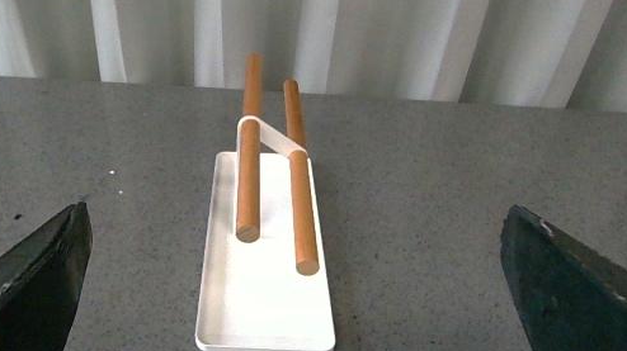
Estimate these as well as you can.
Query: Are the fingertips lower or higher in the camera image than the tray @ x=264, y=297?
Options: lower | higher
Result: higher
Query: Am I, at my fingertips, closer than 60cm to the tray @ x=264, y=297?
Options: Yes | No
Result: Yes
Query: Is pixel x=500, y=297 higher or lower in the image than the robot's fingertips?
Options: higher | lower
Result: lower
